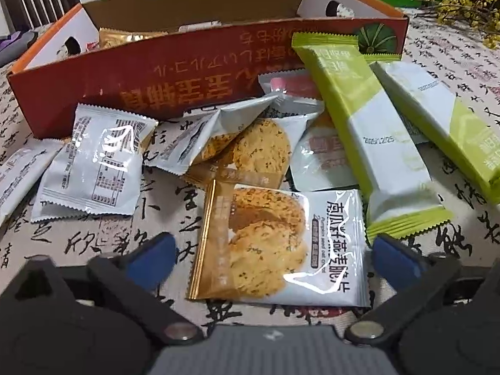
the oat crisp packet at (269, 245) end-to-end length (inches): 3.2
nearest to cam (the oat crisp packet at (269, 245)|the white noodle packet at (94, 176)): oat crisp packet
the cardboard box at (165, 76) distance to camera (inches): 8.4
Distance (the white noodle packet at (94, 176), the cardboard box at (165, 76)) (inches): 3.4
